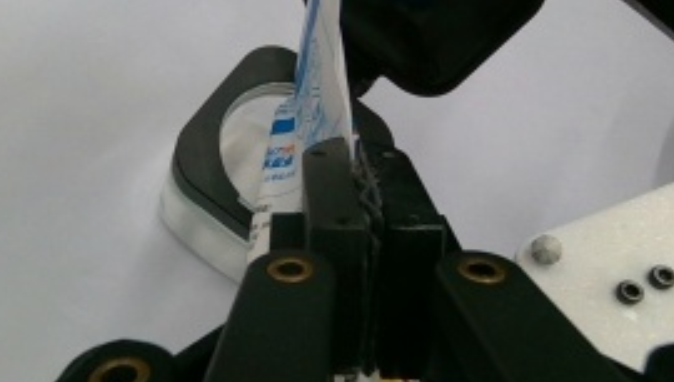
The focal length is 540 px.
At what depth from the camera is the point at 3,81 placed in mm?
248

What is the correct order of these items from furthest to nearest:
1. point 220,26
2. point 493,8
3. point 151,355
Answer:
point 220,26 > point 493,8 > point 151,355

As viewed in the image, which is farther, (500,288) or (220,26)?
(220,26)

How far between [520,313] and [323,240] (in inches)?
1.17

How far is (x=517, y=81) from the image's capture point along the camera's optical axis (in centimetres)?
38.1

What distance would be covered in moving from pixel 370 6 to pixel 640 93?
0.32 meters

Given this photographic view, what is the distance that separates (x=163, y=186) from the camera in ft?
0.84

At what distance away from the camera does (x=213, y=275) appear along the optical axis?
0.26 metres

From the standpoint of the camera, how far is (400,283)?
87mm

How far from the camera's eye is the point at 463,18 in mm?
191

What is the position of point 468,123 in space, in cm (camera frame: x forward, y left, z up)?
(35.1, -8.3, 4.3)

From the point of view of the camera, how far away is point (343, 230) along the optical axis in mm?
84

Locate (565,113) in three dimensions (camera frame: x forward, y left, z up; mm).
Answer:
(389, -158, 54)

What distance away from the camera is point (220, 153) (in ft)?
0.64

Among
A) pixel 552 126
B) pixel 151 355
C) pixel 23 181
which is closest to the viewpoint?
pixel 151 355

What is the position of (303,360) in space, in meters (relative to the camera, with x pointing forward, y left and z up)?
(0.059, 0.004, -0.018)

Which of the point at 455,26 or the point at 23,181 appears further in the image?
the point at 23,181

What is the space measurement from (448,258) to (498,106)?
30.6 cm

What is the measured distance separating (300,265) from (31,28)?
256 millimetres

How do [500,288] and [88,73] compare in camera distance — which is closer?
[500,288]

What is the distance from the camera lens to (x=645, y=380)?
0.06 metres

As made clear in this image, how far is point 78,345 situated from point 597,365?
0.22 m

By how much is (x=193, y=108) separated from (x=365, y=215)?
0.703 ft
